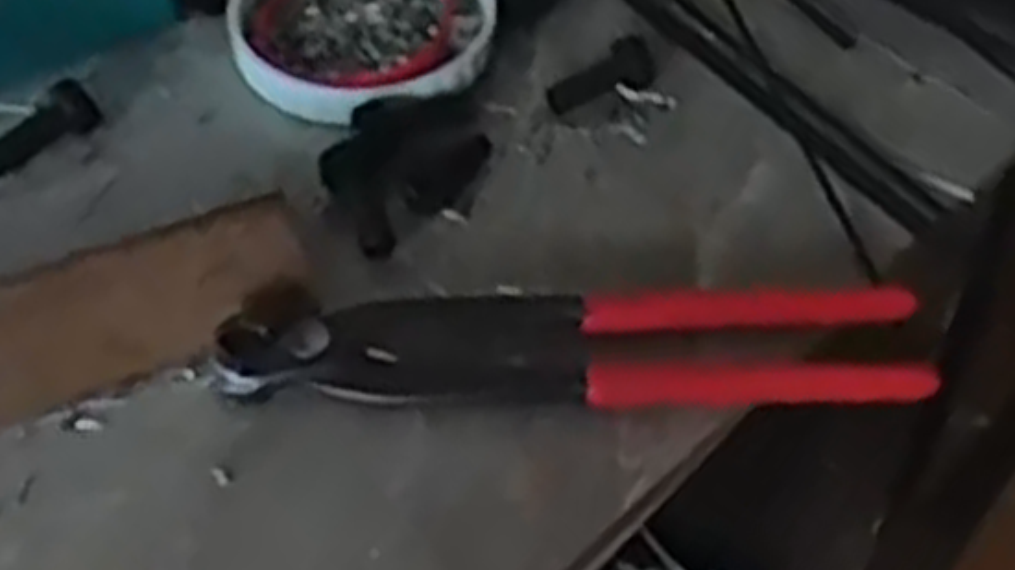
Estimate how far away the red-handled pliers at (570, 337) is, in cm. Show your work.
Edge pixels: (217, 382), (932, 364)
True size across the line of sight ≈ 20.2 cm
Size in the image = sqrt((932 - 217)^2 + (382 - 364)^2) = 715 px
Focal length ≈ 1480 px
Depth = focal length * true size / size in the image = 1480 * 20.2 / 715 = 41.8 cm
